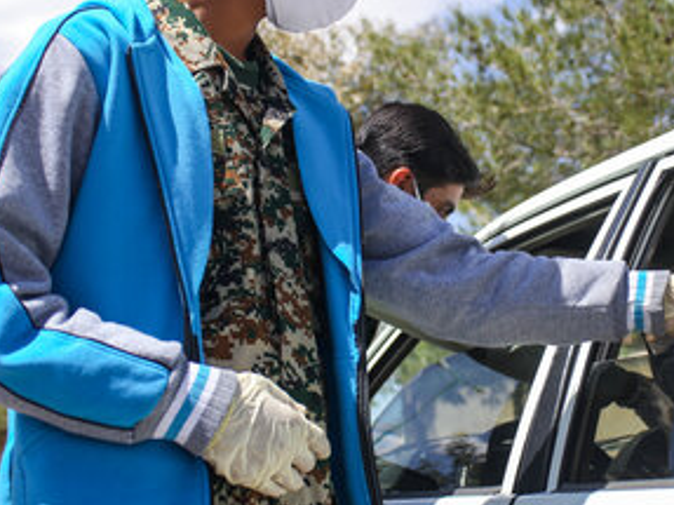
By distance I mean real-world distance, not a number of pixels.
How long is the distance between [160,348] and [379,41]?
12.5 m

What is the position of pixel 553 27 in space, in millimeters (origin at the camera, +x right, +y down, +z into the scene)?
(2248, -2362, 11001)

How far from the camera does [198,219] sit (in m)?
1.61

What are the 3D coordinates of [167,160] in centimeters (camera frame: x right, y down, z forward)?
(-25, -14, 164)

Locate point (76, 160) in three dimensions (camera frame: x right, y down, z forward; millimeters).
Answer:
(-374, -135, 1629)

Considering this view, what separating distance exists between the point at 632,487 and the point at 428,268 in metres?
0.58

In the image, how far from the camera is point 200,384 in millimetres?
1502

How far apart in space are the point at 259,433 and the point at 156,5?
806mm

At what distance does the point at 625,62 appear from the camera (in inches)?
402

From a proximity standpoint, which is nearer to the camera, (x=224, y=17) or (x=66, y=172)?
(x=66, y=172)

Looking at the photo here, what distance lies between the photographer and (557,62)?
1097 centimetres

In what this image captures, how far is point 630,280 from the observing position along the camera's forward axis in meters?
1.90

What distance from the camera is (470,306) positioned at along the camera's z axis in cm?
201

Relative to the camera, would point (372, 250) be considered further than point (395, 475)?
No

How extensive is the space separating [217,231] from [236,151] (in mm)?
146

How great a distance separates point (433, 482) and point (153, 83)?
1.25 meters

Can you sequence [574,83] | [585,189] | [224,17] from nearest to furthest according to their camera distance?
[224,17]
[585,189]
[574,83]

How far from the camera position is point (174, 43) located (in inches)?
72.3

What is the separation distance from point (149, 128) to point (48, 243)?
229 mm

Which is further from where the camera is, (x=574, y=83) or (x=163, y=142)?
(x=574, y=83)

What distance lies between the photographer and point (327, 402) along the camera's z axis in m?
1.82

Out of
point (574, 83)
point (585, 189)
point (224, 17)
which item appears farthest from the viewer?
point (574, 83)
